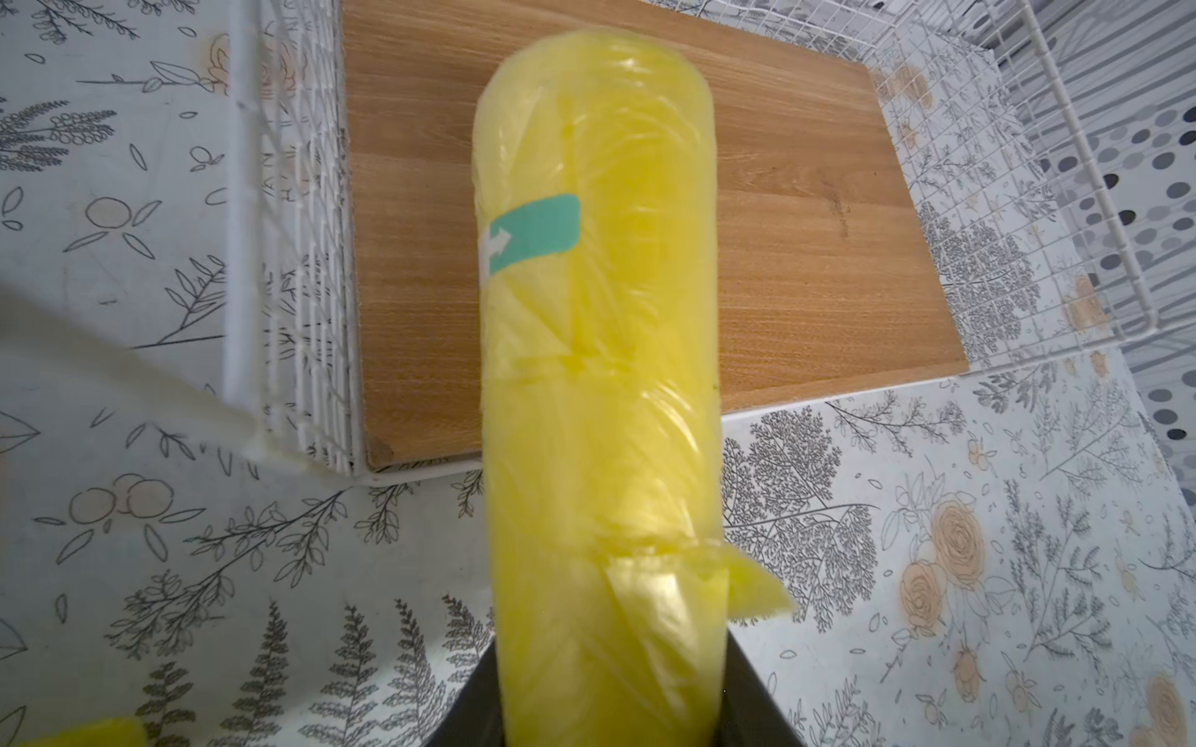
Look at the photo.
- how far apart the teal label seen at x=533, y=233 and the bottom board seen at x=808, y=227
Measure in centimeters. A rough figure will do. Answer in JSON.
- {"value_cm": 18}
- Please tell me how long the teal label is. Measure in centimeters. A rough figure will do. Answer in JSON.
- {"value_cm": 2}
- which one is more distant the yellow roll or the bottom board
Answer in JSON.
- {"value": "bottom board"}
